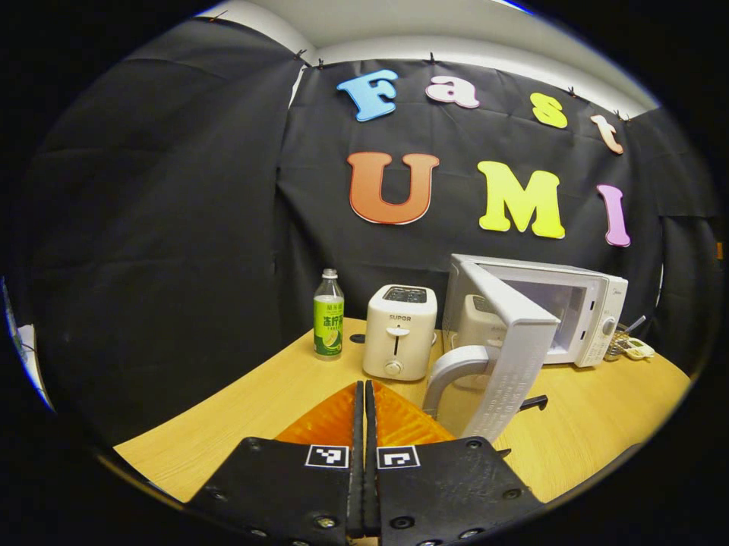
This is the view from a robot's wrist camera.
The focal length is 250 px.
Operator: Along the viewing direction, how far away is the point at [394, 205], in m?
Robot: 0.790 m or so.
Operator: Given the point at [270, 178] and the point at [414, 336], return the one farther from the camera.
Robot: The point at [270, 178], by depth.
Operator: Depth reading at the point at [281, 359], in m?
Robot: Its depth is about 0.444 m.
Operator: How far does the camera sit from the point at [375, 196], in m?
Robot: The depth is 0.801 m.
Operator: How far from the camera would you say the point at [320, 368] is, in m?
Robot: I'd estimate 0.426 m.
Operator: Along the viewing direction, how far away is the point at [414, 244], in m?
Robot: I'd say 0.783 m.
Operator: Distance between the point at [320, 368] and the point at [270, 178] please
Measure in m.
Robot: Around 0.761 m.
